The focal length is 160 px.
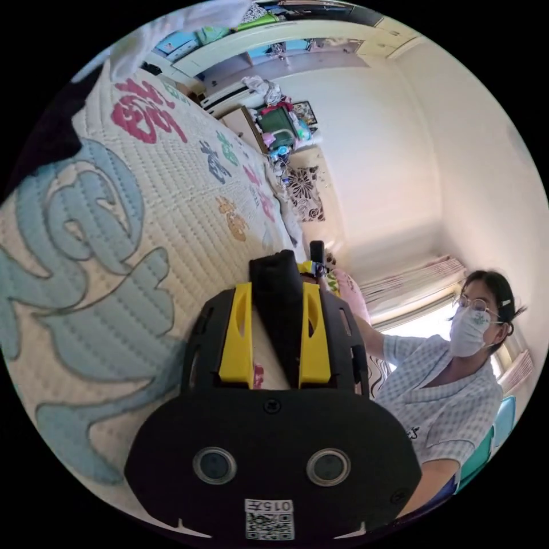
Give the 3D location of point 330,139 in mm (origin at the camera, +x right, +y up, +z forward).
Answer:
(604, 1587, 1340)

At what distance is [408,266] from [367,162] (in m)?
1.745

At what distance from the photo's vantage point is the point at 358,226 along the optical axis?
6.386ft

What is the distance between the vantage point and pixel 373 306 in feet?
6.439

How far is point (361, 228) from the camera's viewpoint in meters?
1.964

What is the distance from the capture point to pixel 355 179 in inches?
63.04

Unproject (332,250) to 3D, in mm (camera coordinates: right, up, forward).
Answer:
(771, 396, 2126)

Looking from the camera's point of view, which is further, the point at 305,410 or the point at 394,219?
the point at 394,219

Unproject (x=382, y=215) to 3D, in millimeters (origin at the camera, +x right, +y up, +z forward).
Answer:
(1450, 881, 1824)

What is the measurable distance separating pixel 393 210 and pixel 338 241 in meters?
0.940

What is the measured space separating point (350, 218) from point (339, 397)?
224.6cm

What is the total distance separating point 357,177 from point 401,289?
5.558 feet

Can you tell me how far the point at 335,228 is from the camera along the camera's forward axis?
1.957 meters

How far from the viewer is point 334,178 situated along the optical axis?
161.2 centimetres

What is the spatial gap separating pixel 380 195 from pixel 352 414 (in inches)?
94.17

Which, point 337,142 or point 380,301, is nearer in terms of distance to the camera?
point 337,142

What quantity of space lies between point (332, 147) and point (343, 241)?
122.7cm

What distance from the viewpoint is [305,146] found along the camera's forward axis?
4.578 ft

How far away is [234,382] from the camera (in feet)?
0.196

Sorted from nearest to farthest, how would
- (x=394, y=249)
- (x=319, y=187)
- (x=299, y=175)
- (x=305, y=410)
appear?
1. (x=305, y=410)
2. (x=299, y=175)
3. (x=319, y=187)
4. (x=394, y=249)

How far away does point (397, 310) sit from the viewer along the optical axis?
1904 mm

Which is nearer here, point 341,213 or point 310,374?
point 310,374

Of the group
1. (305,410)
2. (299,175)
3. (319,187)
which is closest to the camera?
(305,410)
